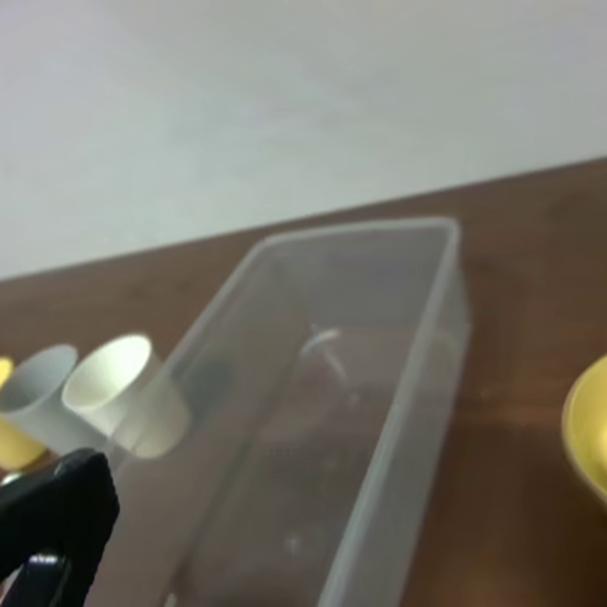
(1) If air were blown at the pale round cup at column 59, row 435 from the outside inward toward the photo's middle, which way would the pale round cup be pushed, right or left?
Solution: Right.
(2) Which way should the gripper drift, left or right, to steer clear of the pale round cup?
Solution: Right.
